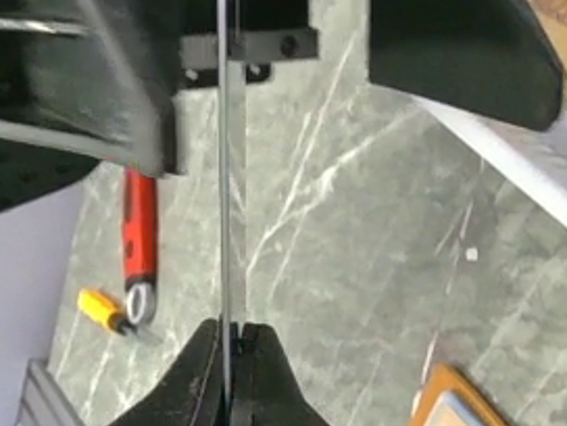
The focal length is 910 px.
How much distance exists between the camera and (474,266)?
1.238 ft

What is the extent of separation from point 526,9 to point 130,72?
0.093m

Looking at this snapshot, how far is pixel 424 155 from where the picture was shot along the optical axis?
0.416 m

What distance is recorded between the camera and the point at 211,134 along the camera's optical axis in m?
0.610

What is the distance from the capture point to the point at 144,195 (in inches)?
26.44

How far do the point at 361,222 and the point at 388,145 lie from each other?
4.1 cm

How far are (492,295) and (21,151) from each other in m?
0.193

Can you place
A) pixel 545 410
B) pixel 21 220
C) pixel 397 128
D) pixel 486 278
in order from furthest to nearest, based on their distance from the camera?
1. pixel 21 220
2. pixel 397 128
3. pixel 486 278
4. pixel 545 410

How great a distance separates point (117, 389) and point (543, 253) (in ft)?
1.415

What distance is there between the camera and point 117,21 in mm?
162

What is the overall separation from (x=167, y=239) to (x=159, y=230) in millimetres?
15

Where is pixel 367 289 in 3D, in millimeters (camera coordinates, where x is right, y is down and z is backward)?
(41, 37, -438)

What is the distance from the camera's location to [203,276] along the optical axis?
1.950 ft

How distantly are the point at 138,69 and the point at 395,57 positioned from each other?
0.337 feet

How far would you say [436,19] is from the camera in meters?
0.224

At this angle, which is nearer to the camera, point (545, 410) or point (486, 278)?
point (545, 410)

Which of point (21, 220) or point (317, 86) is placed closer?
point (317, 86)

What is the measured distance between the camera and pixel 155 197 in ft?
2.211

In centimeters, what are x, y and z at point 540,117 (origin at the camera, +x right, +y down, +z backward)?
(5.6, -2.1, -19.8)

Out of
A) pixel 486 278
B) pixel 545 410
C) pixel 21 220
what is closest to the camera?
pixel 545 410

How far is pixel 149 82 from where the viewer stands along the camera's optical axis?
0.512 ft

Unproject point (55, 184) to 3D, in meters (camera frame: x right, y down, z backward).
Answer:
(-0.087, -0.011, -0.343)
